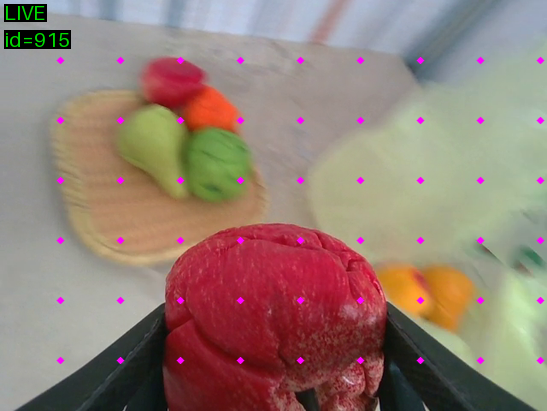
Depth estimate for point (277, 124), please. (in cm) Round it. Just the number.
48

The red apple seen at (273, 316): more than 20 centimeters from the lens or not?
no

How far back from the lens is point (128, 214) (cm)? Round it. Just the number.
32

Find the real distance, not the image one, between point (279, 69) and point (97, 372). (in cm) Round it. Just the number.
54

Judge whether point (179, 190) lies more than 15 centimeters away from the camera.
yes

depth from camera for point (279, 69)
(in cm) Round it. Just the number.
54

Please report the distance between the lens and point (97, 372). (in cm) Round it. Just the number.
6

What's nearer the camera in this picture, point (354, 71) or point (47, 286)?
point (47, 286)

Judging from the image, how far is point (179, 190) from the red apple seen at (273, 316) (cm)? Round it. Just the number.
29

